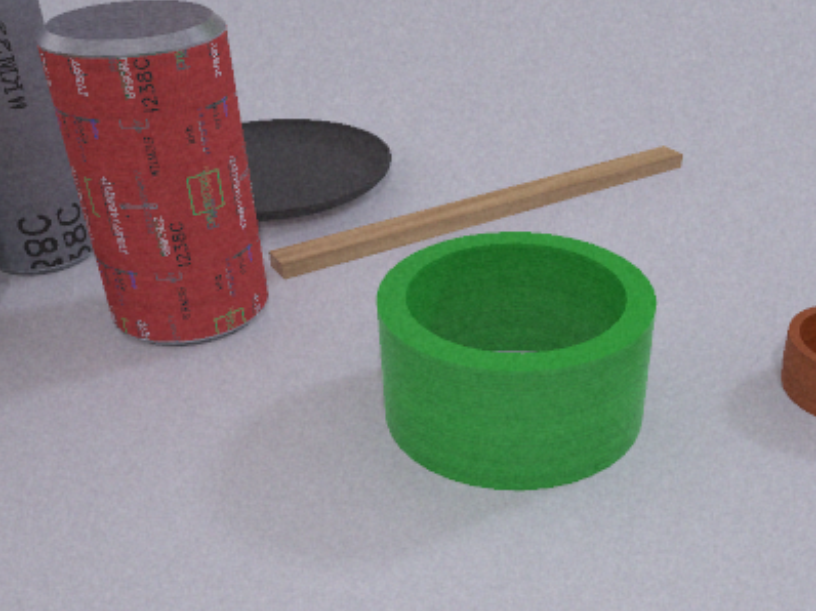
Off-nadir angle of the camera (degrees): 60 deg
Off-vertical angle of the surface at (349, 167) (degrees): 90 deg
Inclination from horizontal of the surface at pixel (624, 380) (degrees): 90 deg
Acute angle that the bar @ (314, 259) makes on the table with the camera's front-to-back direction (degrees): 63 deg
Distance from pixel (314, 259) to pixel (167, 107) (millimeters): 118 mm
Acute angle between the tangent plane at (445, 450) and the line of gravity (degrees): 0 deg
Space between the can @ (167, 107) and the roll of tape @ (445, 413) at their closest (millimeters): 74 mm
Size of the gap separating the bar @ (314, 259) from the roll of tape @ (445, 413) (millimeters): 90 mm
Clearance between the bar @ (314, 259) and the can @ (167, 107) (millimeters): 12 mm
